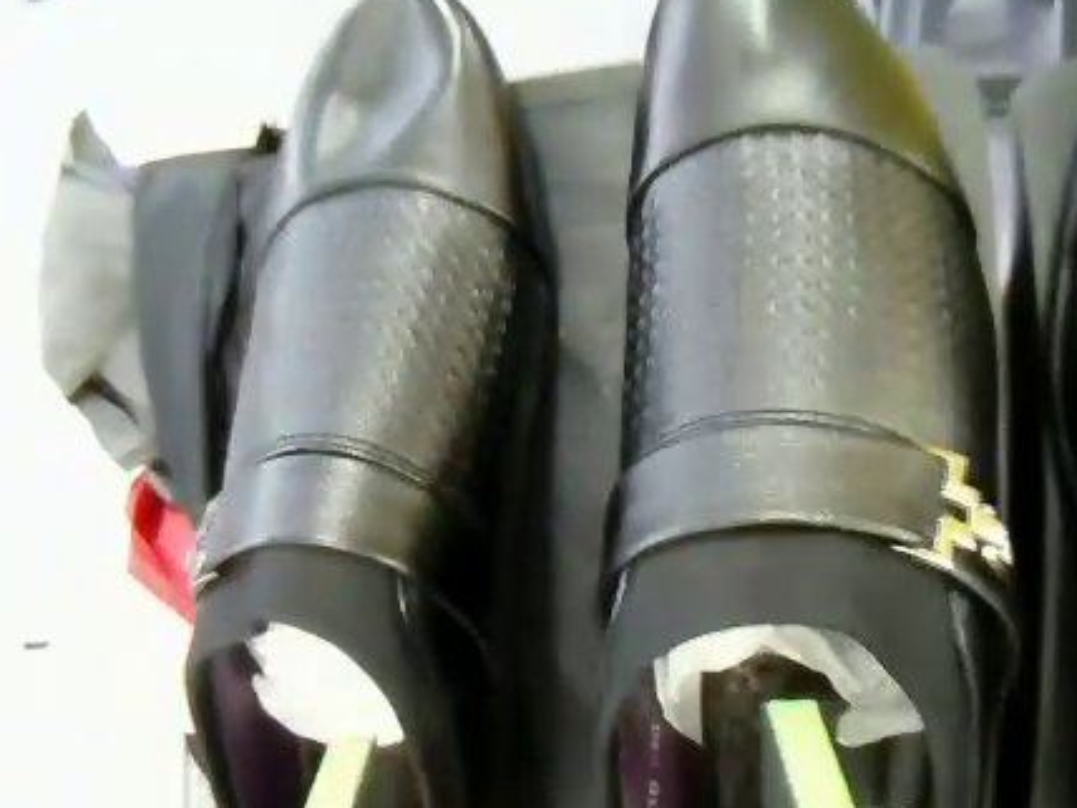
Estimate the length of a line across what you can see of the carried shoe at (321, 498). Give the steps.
Real span ≈ 6.5 cm
Edge pixels: (219, 493), (498, 509)
Span in the image = sqrt((498 - 219)^2 + (509 - 493)^2) = 279 px
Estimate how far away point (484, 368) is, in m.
0.210
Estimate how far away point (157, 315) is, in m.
0.654
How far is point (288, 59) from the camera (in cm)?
160.5
